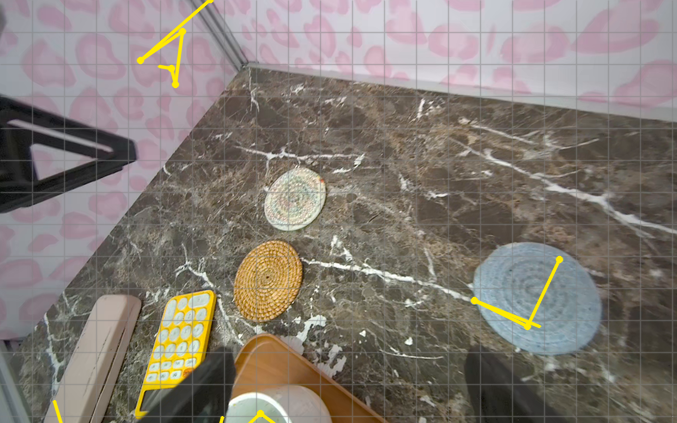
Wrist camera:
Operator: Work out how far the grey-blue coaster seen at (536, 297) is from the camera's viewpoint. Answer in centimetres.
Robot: around 25.4 cm
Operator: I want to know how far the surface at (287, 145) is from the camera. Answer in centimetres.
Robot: around 48.1 cm
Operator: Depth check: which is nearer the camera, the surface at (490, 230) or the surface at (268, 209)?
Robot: the surface at (490, 230)
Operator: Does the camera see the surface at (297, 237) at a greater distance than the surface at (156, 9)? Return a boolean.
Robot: false
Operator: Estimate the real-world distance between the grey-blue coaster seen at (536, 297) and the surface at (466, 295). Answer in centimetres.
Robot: around 6.5 cm
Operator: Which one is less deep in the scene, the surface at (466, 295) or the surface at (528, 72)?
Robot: the surface at (466, 295)
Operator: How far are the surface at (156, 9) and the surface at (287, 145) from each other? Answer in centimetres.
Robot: around 39.6 cm
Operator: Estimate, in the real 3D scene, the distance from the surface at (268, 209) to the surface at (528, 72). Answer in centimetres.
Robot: around 43.3 cm
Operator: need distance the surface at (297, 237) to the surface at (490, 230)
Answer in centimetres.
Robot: around 25.7 cm
